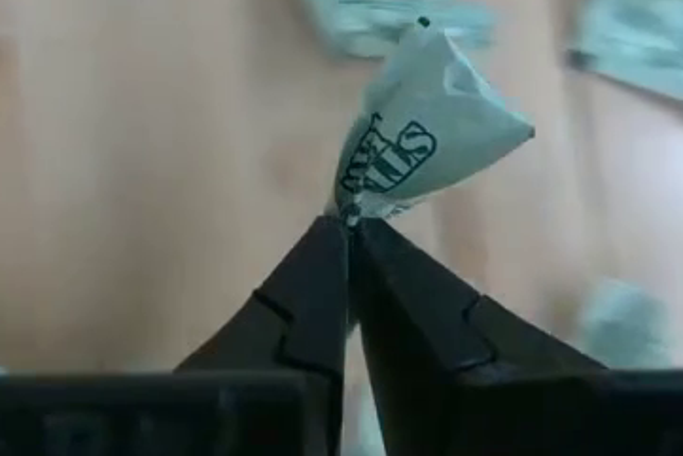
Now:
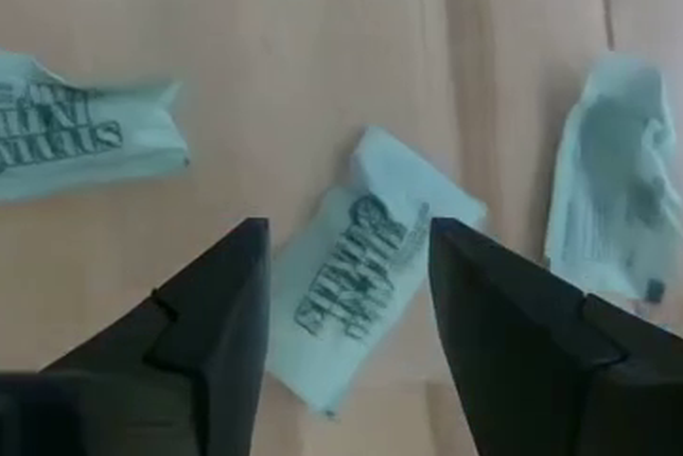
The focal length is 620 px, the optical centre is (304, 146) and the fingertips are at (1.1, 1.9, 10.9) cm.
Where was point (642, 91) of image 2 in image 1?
[640, 315]
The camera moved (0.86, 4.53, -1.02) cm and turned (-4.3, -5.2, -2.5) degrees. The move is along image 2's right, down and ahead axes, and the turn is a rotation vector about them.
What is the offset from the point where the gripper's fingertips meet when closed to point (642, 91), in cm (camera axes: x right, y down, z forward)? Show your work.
Same point in image 1: (640, 315)
Lens distortion: small
Without the rotation = (640, 315) rotated by (4.3, 5.2, 2.5) degrees = (702, 290)
Parallax in y = 290 - 91 = 199 px
Pixels from centre = 290 - 146 = 144 px
Depth = (focal length * move down - pixels from centre * move ahead) / parallax = (620 * 4.53 - 144 * (-1.02)) / 199 = (2808.6 - (-146.88)) / 199 = 2955.48 / 199 = 14.9 cm
Right of the camera = (x - centre x) * depth / focal length = (642 - 304) * 14.9 / 620 = 8.1 cm
Down from the camera = (y - centre y) * depth / focal length = (91 - 146) * 14.9 / 620 = -1.3 cm
From the fingertips = (right, down, depth) - fingertips = (8.1, -1.3, 14.9) - (1.1, 1.9, 10.9) = (7.0, -3.2, 4.0) cm
If I closed now, would that point be between the fingertips? no
